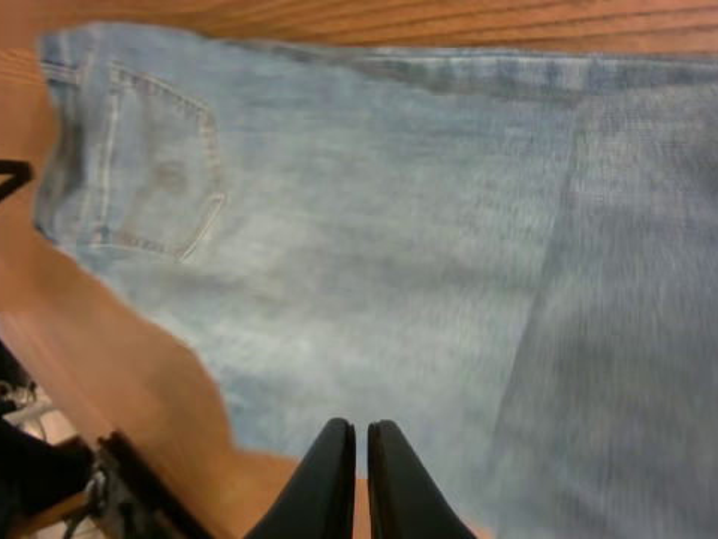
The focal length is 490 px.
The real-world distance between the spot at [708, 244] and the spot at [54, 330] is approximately 66 centimeters.
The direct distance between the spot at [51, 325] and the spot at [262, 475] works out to 40 centimeters.
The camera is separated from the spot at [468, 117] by 22 centimeters.
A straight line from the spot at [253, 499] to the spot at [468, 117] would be 31 centimeters long.
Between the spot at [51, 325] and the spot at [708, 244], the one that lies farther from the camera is the spot at [51, 325].
